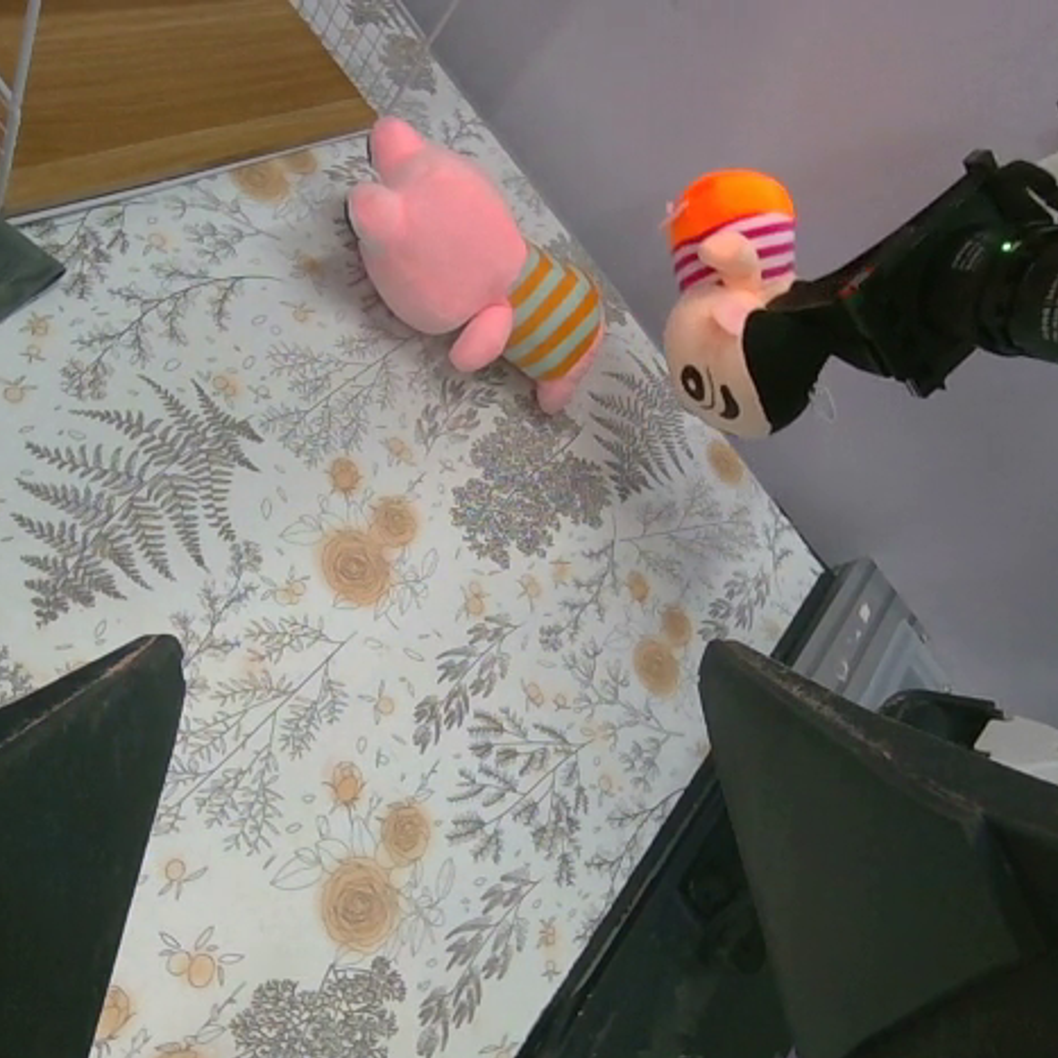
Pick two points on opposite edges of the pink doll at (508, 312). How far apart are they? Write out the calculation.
True size ~ 17.8 cm
Endpoints: (378, 182), (579, 383)
Apparent size = sqrt((579 - 378)**2 + (383 - 182)**2) = 284 px
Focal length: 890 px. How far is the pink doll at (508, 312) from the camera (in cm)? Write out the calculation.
Depth = focal length * true size / apparent size = 890 * 17.8 / 284 = 55.8 cm
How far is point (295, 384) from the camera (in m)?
0.511
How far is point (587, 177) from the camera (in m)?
0.738
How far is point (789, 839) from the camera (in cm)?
11.3
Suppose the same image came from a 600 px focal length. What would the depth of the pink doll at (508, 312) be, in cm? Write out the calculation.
Depth = focal length * true size / apparent size = 600 * 17.8 / 284 = 37.6 cm
